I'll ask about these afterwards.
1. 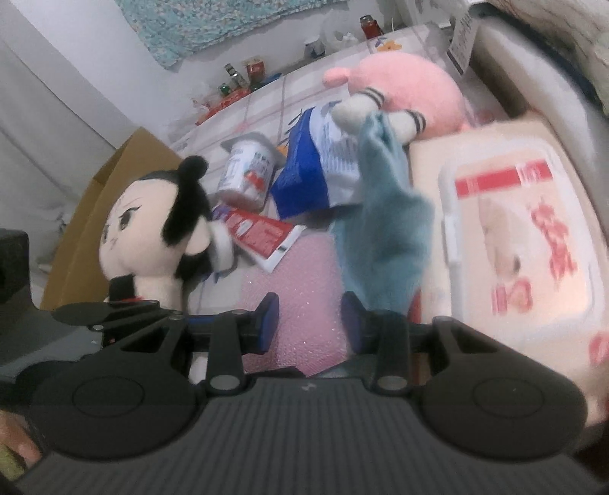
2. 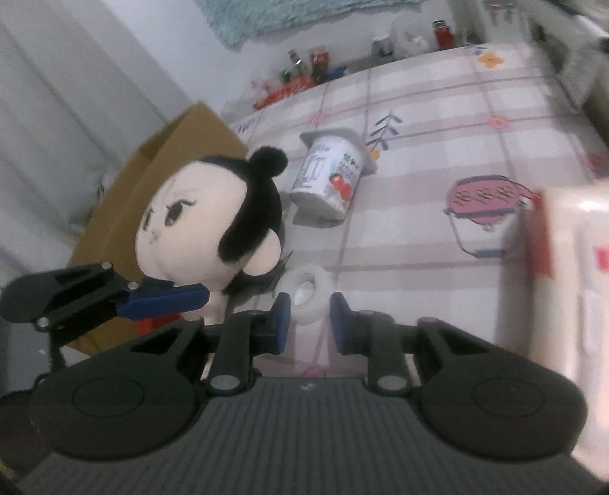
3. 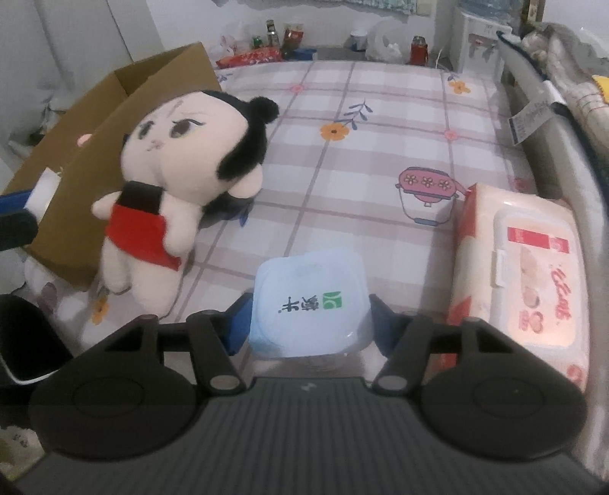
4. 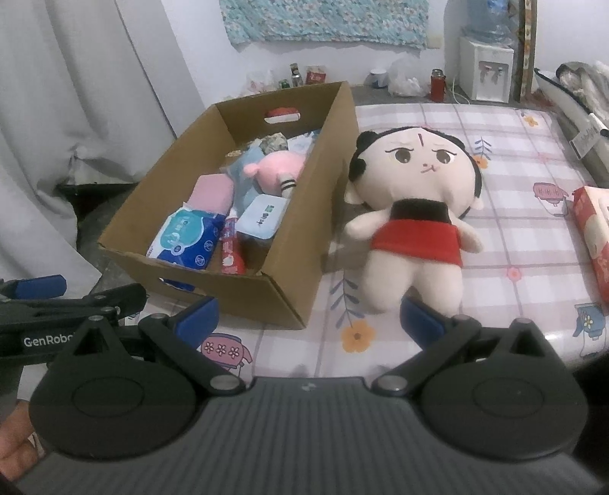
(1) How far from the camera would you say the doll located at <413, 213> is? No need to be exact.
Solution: roughly 27 cm
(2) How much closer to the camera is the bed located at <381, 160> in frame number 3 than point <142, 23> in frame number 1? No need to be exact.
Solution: 86 cm
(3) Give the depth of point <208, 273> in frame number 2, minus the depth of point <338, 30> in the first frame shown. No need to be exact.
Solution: -105 cm
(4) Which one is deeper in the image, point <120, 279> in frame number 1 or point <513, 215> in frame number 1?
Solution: point <120, 279> in frame number 1
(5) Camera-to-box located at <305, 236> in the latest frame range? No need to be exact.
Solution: roughly 30 cm
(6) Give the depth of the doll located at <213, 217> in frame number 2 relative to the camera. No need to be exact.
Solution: roughly 20 cm
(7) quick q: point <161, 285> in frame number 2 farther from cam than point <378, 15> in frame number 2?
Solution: no
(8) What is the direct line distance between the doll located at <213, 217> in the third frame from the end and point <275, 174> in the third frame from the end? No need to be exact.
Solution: roughly 8 cm
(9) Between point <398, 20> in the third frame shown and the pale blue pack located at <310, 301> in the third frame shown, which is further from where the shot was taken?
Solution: point <398, 20> in the third frame shown
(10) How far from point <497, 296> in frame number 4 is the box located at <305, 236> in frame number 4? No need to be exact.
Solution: roughly 23 cm
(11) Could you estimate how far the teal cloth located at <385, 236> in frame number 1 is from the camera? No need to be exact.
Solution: roughly 12 cm
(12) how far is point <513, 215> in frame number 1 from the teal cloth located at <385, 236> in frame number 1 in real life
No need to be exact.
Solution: roughly 7 cm
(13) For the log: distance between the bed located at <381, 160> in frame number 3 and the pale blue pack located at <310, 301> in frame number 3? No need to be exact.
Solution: roughly 22 cm
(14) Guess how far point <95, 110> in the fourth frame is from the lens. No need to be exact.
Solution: roughly 99 cm
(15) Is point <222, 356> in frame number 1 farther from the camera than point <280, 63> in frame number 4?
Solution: no
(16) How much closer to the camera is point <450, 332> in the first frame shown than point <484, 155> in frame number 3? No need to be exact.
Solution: 21 cm
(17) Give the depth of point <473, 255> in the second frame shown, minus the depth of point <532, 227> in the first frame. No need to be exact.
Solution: 7 cm
